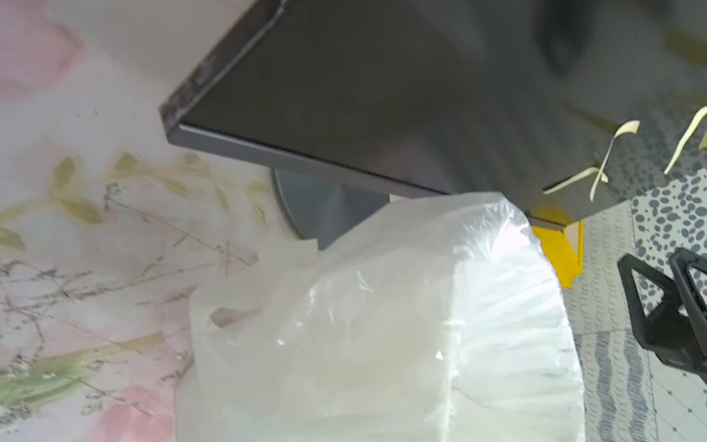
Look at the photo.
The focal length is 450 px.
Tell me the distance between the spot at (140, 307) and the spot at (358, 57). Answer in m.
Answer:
0.288
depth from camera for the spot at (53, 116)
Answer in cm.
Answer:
40.0
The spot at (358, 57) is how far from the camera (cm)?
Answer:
22.1
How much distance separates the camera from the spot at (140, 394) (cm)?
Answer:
38.6
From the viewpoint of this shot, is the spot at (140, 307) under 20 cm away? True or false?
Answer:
false
